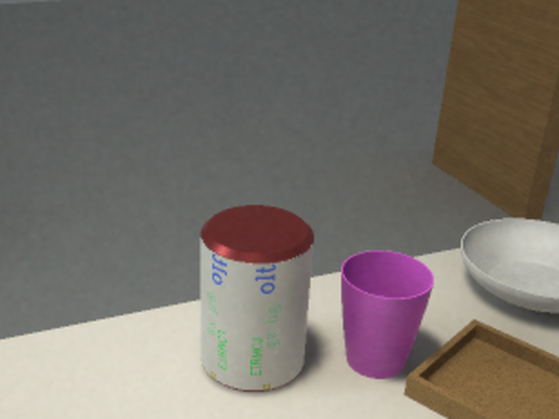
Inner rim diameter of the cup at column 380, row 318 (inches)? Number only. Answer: 2.4
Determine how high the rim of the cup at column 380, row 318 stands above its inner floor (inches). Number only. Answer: 2.8
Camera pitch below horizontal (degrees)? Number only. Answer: 27
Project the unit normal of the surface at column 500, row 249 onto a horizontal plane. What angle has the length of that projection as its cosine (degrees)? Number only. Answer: 53
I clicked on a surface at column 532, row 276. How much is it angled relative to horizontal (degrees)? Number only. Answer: 0
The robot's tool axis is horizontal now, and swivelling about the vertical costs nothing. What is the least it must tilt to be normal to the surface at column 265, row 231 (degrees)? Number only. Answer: 90
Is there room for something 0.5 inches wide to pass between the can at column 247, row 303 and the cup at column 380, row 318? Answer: Yes.
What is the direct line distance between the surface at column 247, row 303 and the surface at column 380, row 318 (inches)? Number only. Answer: 3.6
